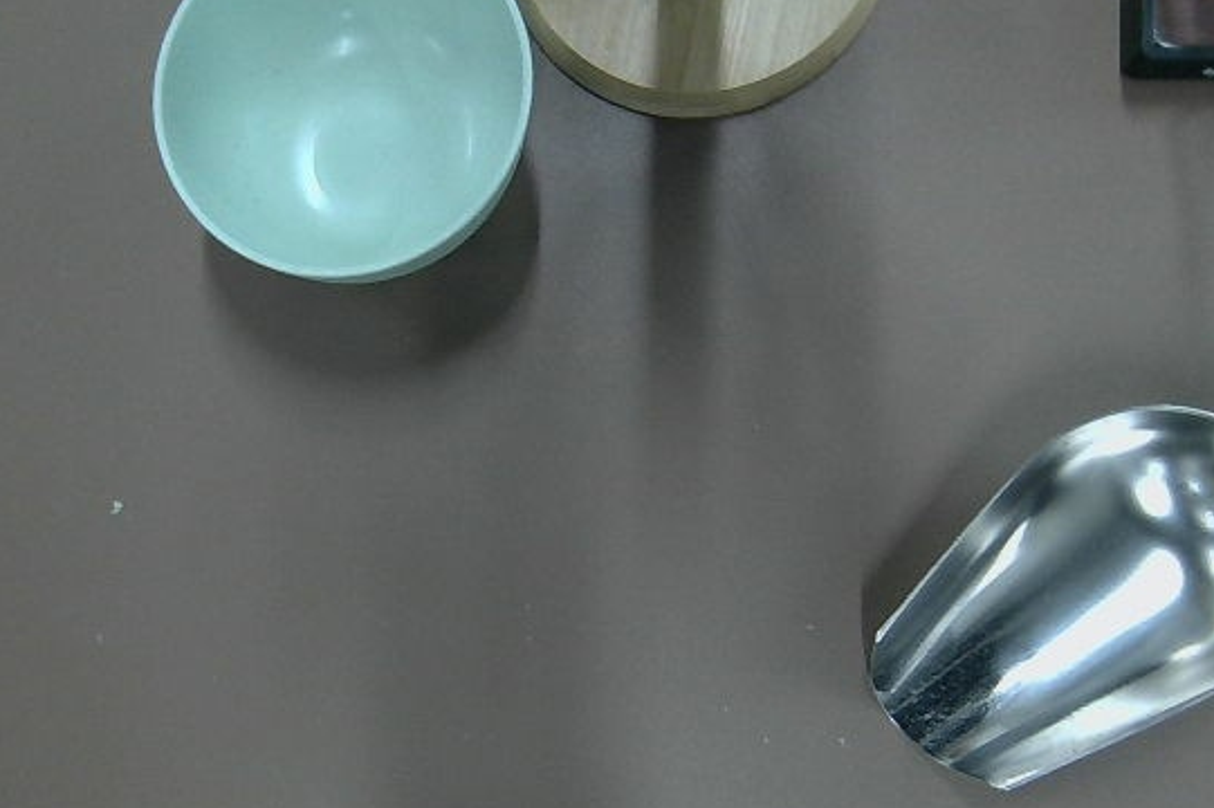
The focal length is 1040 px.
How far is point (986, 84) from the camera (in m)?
0.395
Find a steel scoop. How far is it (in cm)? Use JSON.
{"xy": [1100, 598], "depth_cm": 35.6}
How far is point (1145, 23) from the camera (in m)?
0.378
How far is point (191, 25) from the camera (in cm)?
37.0
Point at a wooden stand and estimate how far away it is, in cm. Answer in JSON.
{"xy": [660, 43], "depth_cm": 39.7}
